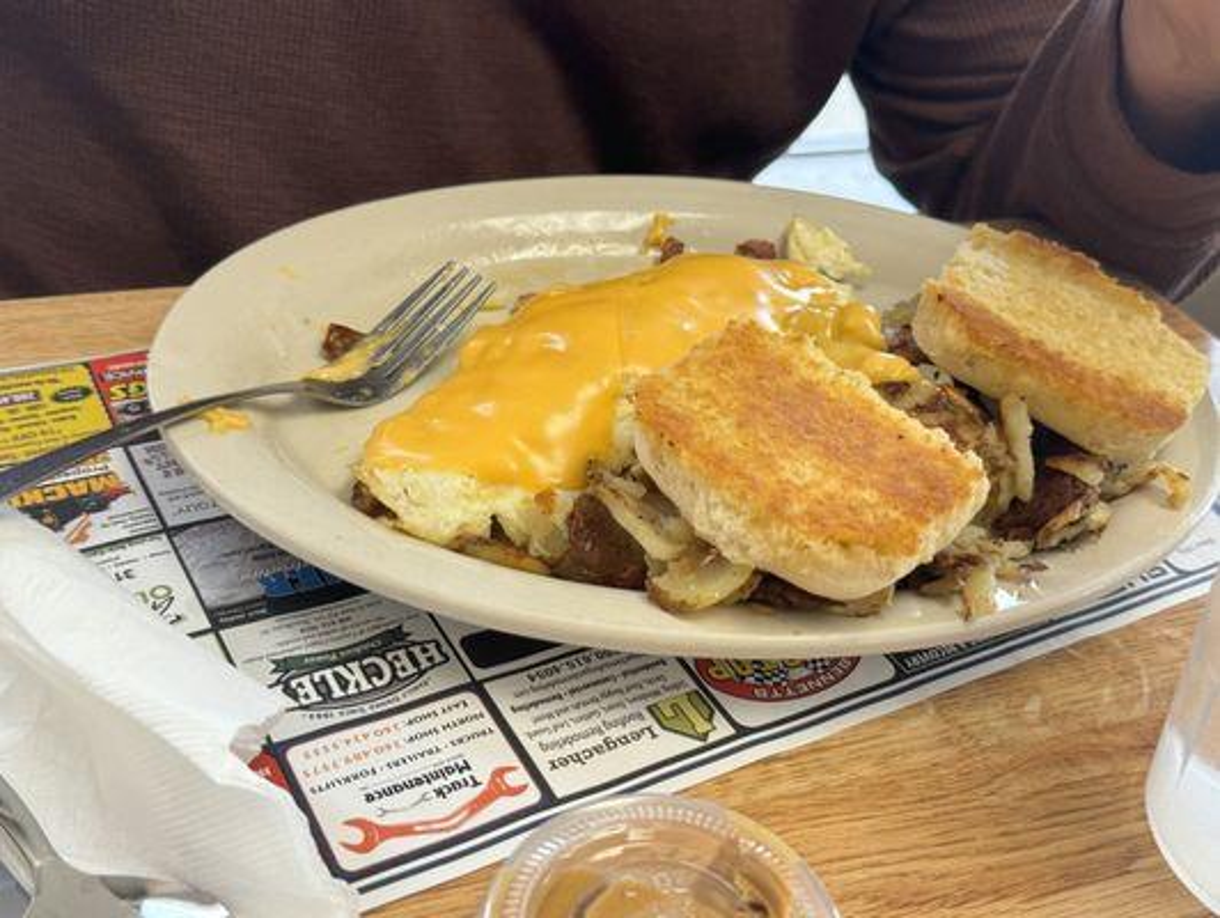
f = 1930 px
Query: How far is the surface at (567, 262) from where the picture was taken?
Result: Close to 0.668 m.
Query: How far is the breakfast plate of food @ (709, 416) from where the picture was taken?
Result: Close to 0.488 m.
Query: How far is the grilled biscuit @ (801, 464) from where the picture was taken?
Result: Close to 0.476 m.
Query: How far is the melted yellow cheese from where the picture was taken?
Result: Close to 0.547 m.
